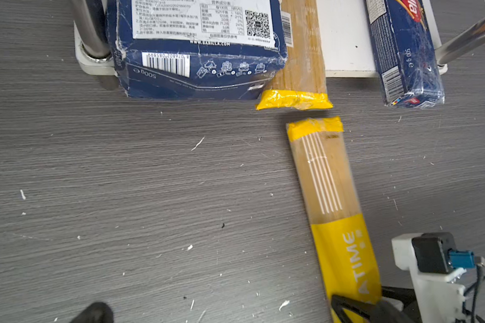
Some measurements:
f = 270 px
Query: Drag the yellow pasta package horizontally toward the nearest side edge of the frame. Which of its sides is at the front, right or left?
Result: right
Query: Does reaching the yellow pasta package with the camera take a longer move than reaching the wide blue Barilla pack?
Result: yes
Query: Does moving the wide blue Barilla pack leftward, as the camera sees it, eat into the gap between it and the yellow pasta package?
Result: no
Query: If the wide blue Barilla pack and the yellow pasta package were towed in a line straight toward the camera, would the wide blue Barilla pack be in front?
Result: yes
